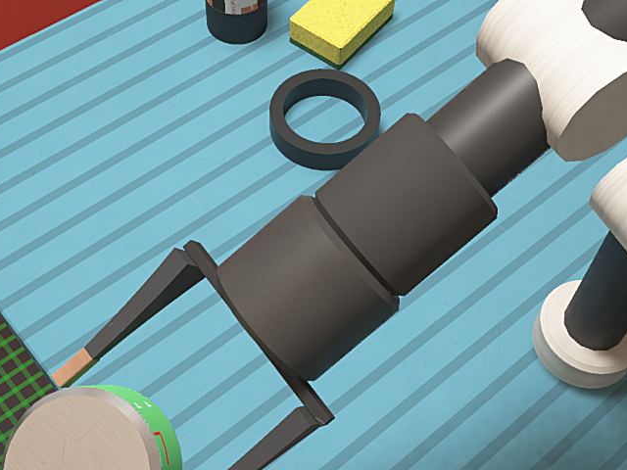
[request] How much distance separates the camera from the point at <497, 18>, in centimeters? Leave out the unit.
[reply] 43.0
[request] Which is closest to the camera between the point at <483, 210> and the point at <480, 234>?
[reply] point at <483, 210>
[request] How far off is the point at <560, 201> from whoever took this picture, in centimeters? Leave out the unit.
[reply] 82.6
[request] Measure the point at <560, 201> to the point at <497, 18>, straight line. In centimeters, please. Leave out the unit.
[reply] 42.4
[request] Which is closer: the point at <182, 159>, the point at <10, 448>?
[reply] point at <10, 448>
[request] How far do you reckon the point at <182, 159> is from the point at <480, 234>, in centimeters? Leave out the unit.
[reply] 27.0
